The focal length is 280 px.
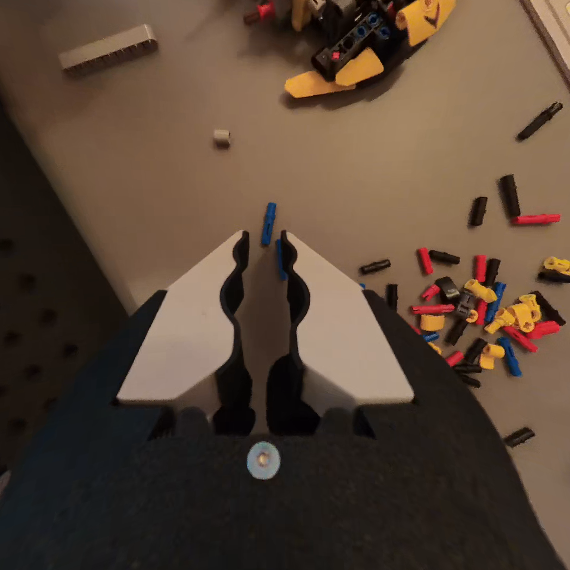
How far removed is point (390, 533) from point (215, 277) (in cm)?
7.8

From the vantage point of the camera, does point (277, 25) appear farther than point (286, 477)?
Yes

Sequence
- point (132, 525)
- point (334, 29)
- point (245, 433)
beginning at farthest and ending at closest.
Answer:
point (245, 433), point (334, 29), point (132, 525)

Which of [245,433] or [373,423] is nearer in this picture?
[373,423]

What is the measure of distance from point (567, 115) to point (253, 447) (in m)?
0.23

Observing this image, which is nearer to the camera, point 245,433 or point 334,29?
point 334,29

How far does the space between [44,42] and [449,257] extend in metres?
0.26

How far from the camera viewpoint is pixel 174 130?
15.4cm

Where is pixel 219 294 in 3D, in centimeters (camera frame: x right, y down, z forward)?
(-2.2, 0.3, 9.2)

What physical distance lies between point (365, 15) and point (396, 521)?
191mm

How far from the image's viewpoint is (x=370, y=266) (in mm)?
166

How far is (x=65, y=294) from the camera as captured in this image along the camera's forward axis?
146mm

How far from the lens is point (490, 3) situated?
15.3cm

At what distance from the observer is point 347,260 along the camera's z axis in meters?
0.17

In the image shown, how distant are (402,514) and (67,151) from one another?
211mm

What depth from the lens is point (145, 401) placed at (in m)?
0.06

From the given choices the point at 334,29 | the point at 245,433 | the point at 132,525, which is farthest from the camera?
the point at 245,433

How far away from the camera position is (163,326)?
0.08m

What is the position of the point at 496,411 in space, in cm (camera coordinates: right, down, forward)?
(12.8, 7.6, 18.8)

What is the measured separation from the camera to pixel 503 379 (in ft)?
0.61

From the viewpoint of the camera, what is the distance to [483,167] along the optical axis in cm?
16.6

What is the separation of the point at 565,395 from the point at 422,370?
183mm

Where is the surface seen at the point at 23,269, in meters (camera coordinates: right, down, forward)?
(-0.139, -0.009, 0.142)
